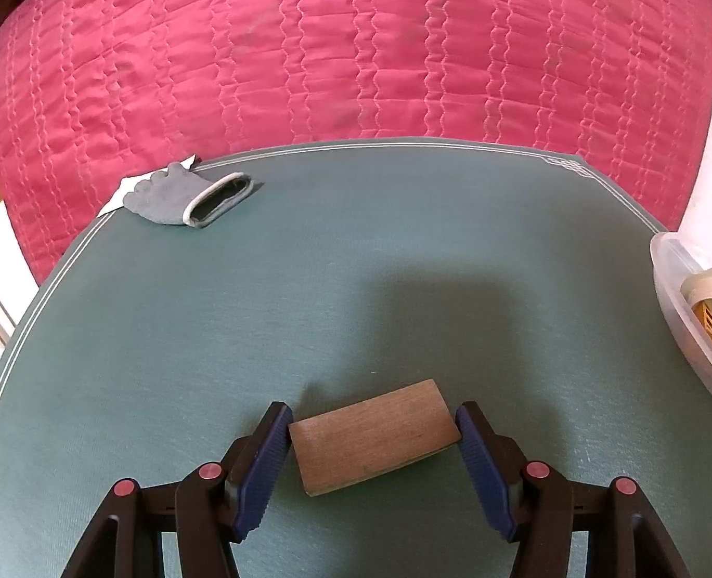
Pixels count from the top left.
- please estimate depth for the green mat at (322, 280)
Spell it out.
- two hundred two millimetres
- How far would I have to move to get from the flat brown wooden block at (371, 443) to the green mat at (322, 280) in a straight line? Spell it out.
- one hundred twenty millimetres
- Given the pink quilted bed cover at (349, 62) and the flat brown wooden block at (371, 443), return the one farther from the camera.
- the pink quilted bed cover
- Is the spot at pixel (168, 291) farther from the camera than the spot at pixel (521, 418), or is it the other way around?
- the spot at pixel (168, 291)
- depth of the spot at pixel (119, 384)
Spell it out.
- one hundred forty-seven millimetres
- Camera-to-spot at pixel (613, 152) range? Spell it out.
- four hundred thirty-seven millimetres
